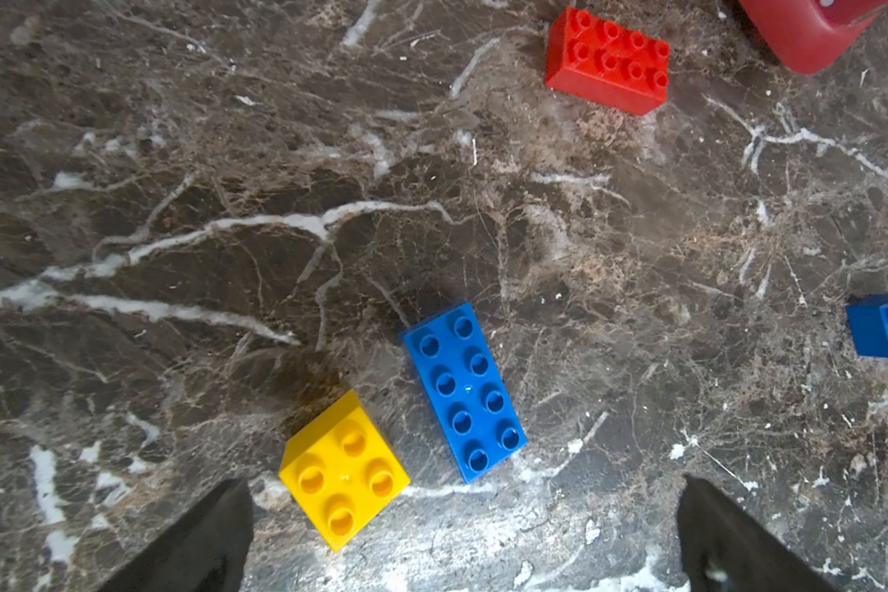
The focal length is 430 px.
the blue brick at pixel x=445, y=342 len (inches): 2.5
